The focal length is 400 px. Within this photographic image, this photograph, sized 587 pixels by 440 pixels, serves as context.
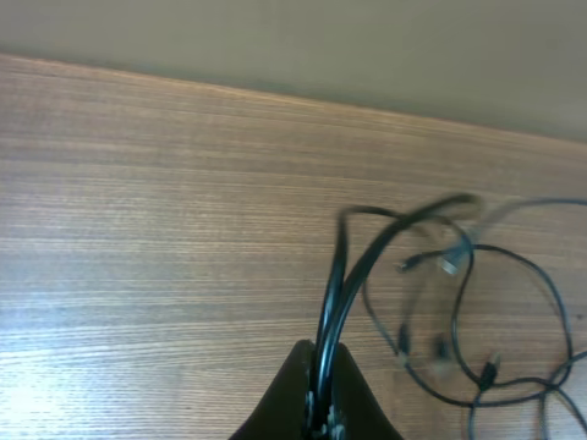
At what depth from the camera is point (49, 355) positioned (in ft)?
0.947

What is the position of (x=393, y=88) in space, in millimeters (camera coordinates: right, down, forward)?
(111, -146, 432)

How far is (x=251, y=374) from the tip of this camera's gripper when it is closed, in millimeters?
226

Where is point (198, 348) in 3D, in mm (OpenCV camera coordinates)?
(-71, 97, 304)

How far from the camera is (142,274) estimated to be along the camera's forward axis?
32.4cm

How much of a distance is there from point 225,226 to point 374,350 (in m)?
0.165

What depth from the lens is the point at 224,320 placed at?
317 millimetres

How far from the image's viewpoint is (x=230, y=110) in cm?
41.2

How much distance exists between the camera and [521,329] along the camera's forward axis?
351mm

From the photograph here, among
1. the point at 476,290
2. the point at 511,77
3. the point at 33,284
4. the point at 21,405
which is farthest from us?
the point at 511,77

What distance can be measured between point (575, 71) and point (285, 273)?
1.237ft

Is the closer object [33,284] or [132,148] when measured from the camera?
[33,284]

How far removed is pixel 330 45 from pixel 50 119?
0.268 m

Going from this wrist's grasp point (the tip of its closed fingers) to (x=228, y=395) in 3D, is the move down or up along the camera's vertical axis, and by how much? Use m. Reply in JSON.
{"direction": "down", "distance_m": 0.094}

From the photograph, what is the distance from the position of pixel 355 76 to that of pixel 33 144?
0.309 metres

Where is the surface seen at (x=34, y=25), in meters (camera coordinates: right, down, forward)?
(-0.233, -0.177, 0.376)

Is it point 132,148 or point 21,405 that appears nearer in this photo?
point 21,405

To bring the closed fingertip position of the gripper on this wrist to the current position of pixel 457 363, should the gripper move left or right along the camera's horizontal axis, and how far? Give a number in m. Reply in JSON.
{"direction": "right", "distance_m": 0.134}

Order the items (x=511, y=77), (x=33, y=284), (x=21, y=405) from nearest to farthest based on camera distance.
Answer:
(x=21, y=405), (x=33, y=284), (x=511, y=77)

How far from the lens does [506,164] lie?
0.442m

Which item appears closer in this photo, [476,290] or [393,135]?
[476,290]

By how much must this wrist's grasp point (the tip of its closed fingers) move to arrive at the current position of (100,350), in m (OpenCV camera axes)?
(-0.144, 0.060, 0.199)

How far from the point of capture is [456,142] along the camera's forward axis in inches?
17.46

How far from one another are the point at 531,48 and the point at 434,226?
205 mm

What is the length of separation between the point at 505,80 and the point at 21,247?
1.587 ft

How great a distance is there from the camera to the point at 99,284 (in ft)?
1.035

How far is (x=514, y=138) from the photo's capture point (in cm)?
46.2
